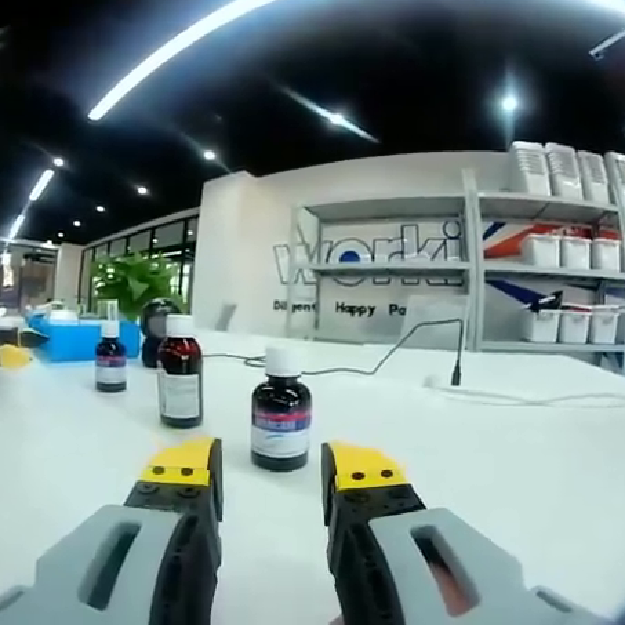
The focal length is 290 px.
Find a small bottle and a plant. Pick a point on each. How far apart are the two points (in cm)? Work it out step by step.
Small bottle: pixel (280, 400), depth ≈ 20.2 cm
Plant: pixel (137, 279), depth ≈ 84.8 cm
Gap across the image ≈ 48.5 cm
Depth gap = 84.8 - 20.2 = 64.6 cm
Straight-line distance = √(gap across the image² + depth gap²) = √(48.5² + 64.6²) = 80.8 cm
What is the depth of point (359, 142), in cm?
285.9
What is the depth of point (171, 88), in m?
2.139
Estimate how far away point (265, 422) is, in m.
0.202
